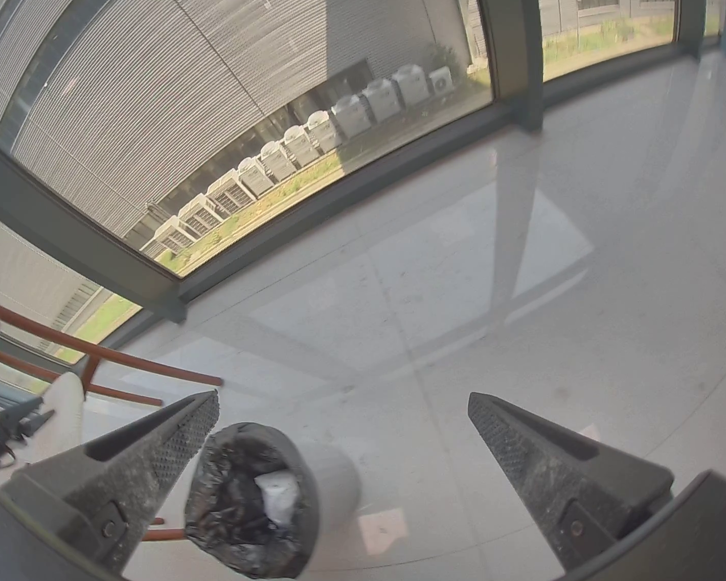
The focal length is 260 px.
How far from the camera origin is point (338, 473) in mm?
515

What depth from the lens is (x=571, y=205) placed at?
0.55 meters

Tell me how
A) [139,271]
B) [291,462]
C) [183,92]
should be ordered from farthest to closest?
[139,271] > [183,92] > [291,462]

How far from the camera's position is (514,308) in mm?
527

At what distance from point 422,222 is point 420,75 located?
1.419 ft

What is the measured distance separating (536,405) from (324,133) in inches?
33.08

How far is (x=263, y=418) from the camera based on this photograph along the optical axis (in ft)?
2.04

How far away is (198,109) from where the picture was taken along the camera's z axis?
1.660 ft

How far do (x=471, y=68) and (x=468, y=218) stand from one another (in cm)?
48.8

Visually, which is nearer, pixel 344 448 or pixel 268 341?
pixel 344 448

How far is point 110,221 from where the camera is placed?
2.069ft

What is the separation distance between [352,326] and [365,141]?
0.55m

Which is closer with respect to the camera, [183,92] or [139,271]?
[183,92]

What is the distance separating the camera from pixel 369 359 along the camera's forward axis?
60.0 centimetres

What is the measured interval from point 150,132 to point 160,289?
56.3 centimetres

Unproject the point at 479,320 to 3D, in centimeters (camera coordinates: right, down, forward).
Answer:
(25.0, 6.6, 54.7)

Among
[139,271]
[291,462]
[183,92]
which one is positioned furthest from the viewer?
[139,271]

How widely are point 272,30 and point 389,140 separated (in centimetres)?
45.7

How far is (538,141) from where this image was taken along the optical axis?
65.4cm

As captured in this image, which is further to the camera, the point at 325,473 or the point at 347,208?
the point at 347,208

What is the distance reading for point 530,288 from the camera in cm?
52.8

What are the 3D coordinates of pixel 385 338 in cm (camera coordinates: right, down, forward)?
(5.1, 11.0, 60.8)

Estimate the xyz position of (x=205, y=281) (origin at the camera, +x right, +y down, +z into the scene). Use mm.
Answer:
(-576, -26, 869)
